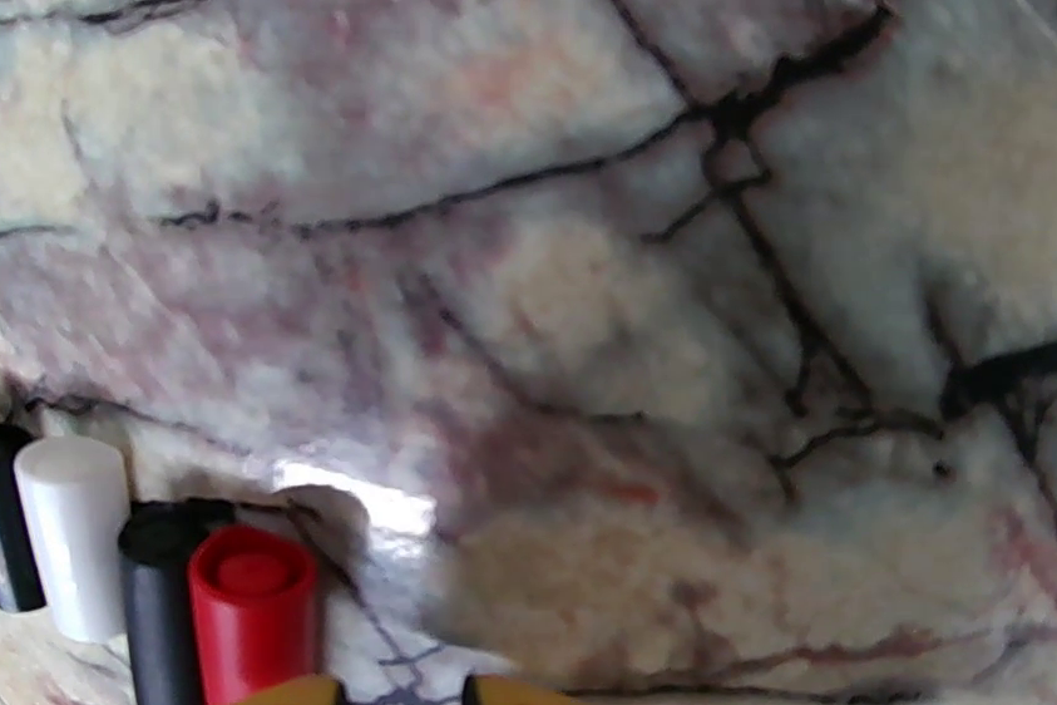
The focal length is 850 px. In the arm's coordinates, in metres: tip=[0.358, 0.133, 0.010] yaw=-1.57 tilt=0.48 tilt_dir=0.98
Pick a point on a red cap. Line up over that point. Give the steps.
Red cap: at (252, 619)
Where the gripper would land: (460, 602)
Error right in the image: about -0.022 m
Error up in the image: about 0.000 m
Image right, in the arm's axes = (cos(yaw), sin(yaw)) = (cos(-1.57), sin(-1.57)) = (0.001, -1.000)
Image up, in the arm's axes = (-sin(yaw), cos(yaw)) = (1.000, 0.001)
Move = error right * image right + error up * image up = -0.022 * (0.001, -1.000) + 0.000 * (1.000, 0.001) = (0.000, 0.022) m
New position = tip + move = (0.358, 0.133) + (0.000, 0.022) = (0.358, 0.155) m
Length of the move = sqrt(0.000^2 + 0.022^2) = 0.022 m
Lined up already (within 0.02 m)? 0.022 >= 0.02, so no
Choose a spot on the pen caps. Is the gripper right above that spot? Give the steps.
Pen caps: at (64, 538)
Where the gripper would land: (460, 602)
Error right in the image: about -0.057 m
Error up in the image: about -0.001 m
Image right, in the arm's axes = (cos(yaw), sin(yaw)) = (cos(-1.57), sin(-1.57)) = (0.001, -1.000)
Image up, in the arm's axes = (-sin(yaw), cos(yaw)) = (1.000, 0.001)
Move = error right * image right + error up * image up = -0.057 * (0.001, -1.000) + (-0.001) * (1.000, 0.001) = (-0.001, 0.057) m
New position = tip + move = (0.358, 0.133) + (-0.001, 0.057) = (0.357, 0.190) m
Length of the move = sqrt((-0.001)^2 + 0.057^2) = 0.057 m
Lined up (within 0.02 m)? 0.057 >= 0.02, so no
